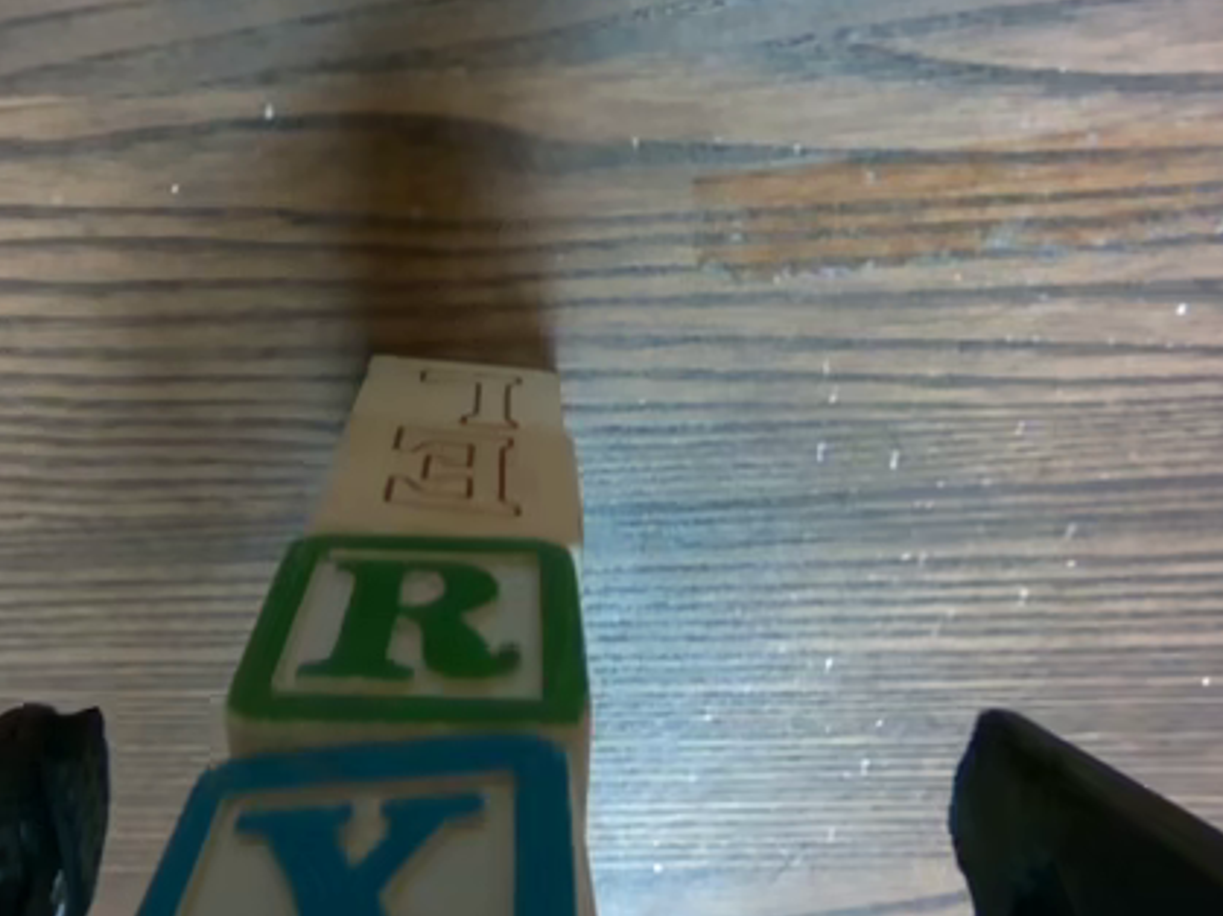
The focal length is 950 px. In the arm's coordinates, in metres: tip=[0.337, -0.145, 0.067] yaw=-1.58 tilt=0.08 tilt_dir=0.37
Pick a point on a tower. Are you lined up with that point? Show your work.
Tower: pixel (427, 666)
Going straight down, the gripper lands at: (501, 463)
Error right in the image ~ -0.004 m
Error up in the image ~ 0.018 m, ignoring height (the point only appears below the landing spot because of the viewpoint)
Image right, in the arm's axes = (cos(yaw), sin(yaw)) = (cos(-1.58), sin(-1.58)) = (-0.009, -1.000)
Image up, in the arm's axes = (-sin(yaw), cos(yaw)) = (1.000, -0.009)
Move = error right * image right + error up * image up = -0.004 * (-0.009, -1.000) + 0.018 * (1.000, -0.009) = (0.018, 0.004) m
Target = tip + move = (0.337, -0.145) + (0.018, 0.004) = (0.355, -0.141) m
Length of the move = sqrt(0.018**2 + 0.004**2) = 0.018 m
Lined up (within 0.02 m)? 0.018 < 0.02, so yes
